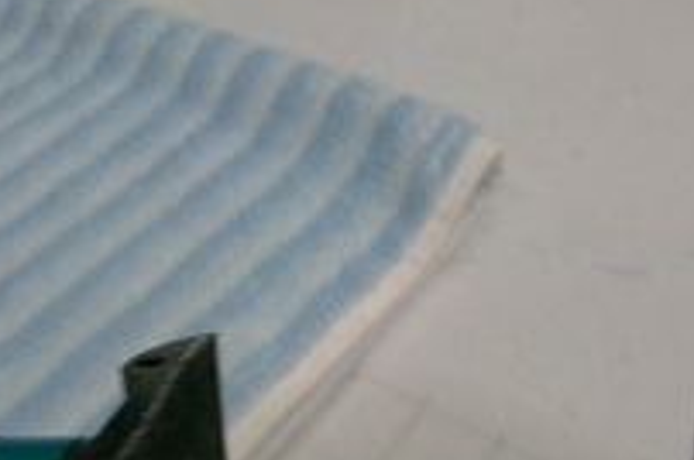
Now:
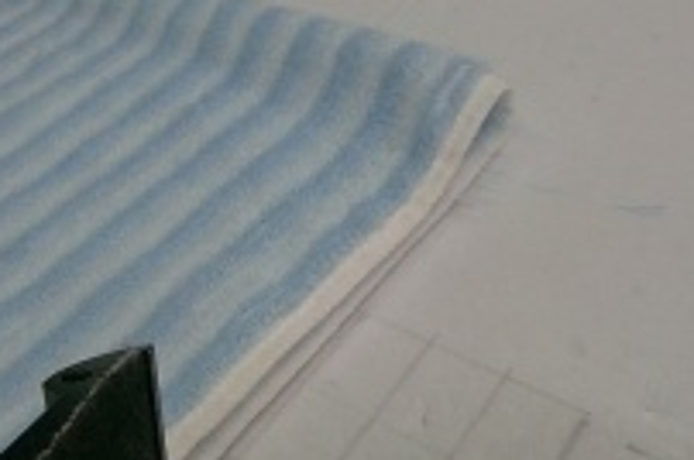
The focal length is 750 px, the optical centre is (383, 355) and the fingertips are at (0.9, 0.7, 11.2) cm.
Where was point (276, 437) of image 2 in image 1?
out of view
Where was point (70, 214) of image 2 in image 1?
[51, 260]
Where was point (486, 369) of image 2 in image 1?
[478, 433]
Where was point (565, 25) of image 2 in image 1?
[548, 81]
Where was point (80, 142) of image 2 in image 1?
[60, 182]
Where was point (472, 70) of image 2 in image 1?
[465, 131]
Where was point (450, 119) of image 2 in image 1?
[444, 179]
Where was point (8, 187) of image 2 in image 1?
out of view
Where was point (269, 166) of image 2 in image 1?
[259, 217]
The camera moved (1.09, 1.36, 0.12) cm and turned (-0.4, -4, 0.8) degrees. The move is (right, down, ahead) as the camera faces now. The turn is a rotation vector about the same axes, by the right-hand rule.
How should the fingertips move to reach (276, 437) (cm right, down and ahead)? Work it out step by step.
Match in image 1: out of view, so can't triangulate
Estimated depth ≈ 16.3 cm
Right of the camera = (x − centre x) × depth / focal length = (276 − 383) × 16.3 / 750 = -2.3 cm
Down from the camera = (y − centre y) × depth / focal length = (437 − 355) × 16.3 / 750 = 1.8 cm
Offset = (right, down, depth) − fingertips = (-2.3, 1.8, 16.3) − (0.9, 0.7, 11.2) = (-3.2, 1.1, 5.1) cm
Between the fingers? no
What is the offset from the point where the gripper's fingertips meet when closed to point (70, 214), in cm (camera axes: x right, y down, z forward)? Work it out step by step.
Match in image 1: (51, 260)
Lens distortion: small
Without the rotation = (51, 260) rotated by (0.4, 4, -0.8) degrees = (110, 262)
Parallax in y = 262 − 214 = 48 px
Pixels from centre = 262 − 355 = -93 px
Depth = (focal length × move down − pixels from centre × move ahead) / parallax = (750 × 1.36 − (-93) × 0.12) / 48 = (1020 − (-11.16)) / 48 = 1031.16 / 48 = 21.5 cm
Right of the camera = (x − centre x) × depth / focal length = (70 − 383) × 21.5 / 750 = -9.0 cm
Down from the camera = (y − centre y) × depth / focal length = (214 − 355) × 21.5 / 750 = -4.0 cm
Offset = (right, down, depth) − fingertips = (-9.0, -4.0, 21.5) − (0.9, 0.7, 11.2) = (-9.9, -4.7, 10.3) cm
Between the fingers? no
